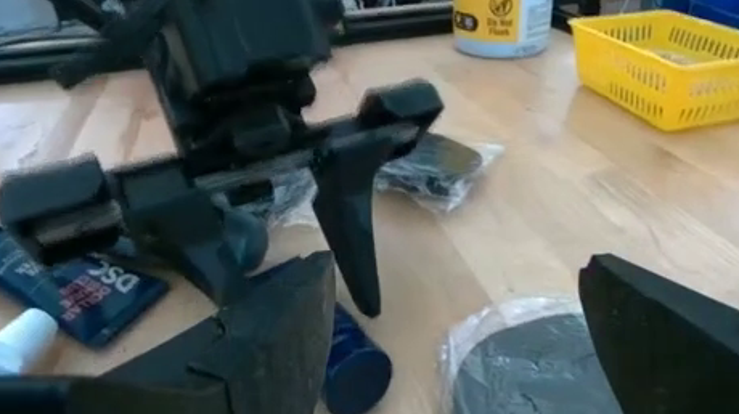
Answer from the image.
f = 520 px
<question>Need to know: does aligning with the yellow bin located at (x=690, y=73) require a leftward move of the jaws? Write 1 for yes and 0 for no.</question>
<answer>0</answer>
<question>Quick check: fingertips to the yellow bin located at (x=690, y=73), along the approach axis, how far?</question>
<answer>27.5 centimetres.</answer>
